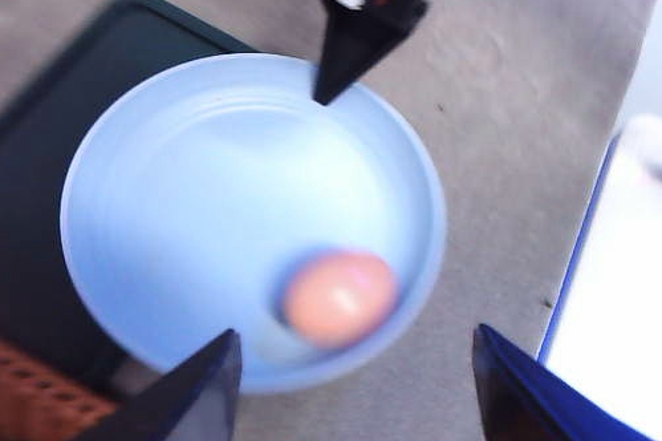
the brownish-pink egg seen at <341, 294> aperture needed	0.060 m
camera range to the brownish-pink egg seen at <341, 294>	0.308 m
